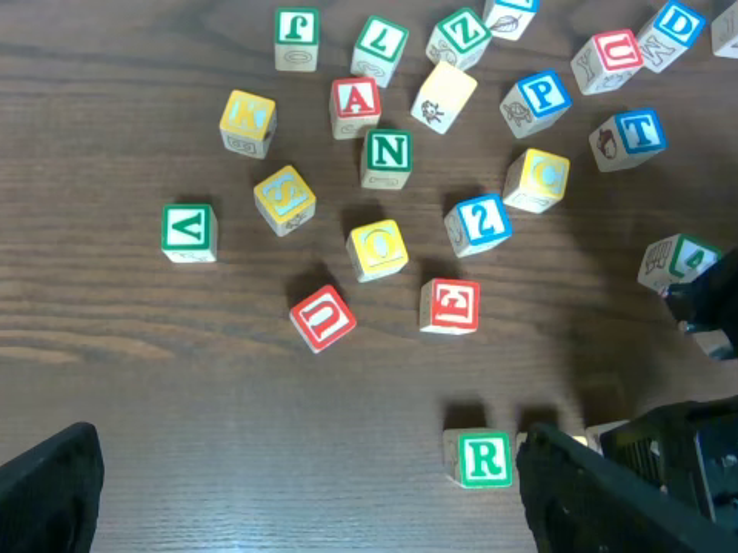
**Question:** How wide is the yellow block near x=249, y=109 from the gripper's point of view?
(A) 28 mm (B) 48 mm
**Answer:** A

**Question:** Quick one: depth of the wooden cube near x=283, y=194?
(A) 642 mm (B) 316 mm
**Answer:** B

